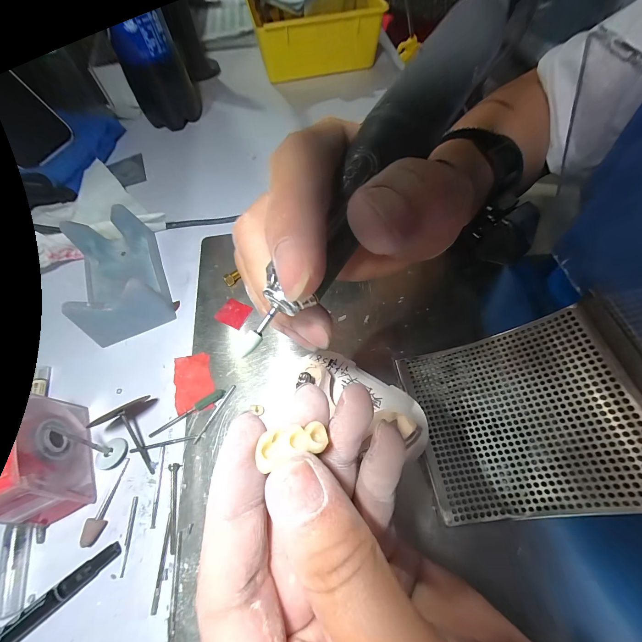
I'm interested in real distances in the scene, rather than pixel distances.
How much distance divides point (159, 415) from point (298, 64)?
25.04 inches

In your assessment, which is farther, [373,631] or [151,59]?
[151,59]

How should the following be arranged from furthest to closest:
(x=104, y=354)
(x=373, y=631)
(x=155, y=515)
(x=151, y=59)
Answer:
(x=151, y=59) → (x=104, y=354) → (x=155, y=515) → (x=373, y=631)

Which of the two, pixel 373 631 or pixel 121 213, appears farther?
pixel 121 213

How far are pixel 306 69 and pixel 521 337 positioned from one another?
0.652m

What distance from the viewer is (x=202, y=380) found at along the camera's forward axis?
0.204m

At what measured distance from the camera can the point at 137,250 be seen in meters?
0.255

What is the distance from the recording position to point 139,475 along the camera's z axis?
0.584ft

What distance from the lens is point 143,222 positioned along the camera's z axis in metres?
0.262

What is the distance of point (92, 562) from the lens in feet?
0.506

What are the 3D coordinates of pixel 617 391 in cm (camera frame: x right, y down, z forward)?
(14.7, 3.5, 13.9)

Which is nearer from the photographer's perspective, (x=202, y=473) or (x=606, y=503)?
(x=606, y=503)

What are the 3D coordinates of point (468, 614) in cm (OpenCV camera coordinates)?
(5.1, 10.1, 9.6)

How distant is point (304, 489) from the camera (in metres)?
0.078

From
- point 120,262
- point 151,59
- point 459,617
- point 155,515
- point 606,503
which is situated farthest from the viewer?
point 151,59

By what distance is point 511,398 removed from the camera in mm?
168

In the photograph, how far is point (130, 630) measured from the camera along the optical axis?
0.145 metres

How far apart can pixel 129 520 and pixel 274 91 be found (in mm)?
524

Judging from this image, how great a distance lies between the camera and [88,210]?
0.284 m

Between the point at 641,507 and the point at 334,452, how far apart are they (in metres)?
0.149

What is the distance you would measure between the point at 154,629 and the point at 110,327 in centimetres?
18.2

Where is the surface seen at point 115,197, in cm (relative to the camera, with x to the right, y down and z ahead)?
(-21.6, -13.0, 29.3)

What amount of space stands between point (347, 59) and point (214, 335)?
0.618 m
